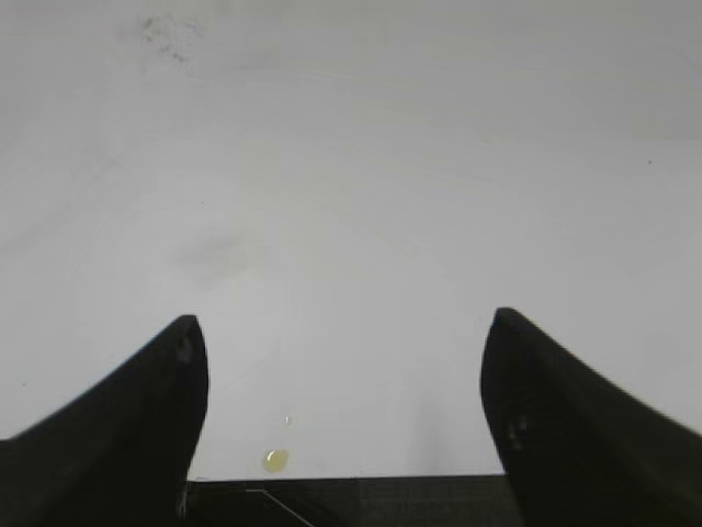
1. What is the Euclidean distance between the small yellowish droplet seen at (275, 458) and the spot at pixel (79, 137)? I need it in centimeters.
The distance is about 25.7 cm.
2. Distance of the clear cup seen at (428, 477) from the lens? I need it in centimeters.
I can't spot any clear cup.
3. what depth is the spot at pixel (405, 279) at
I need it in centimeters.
34.9 cm.
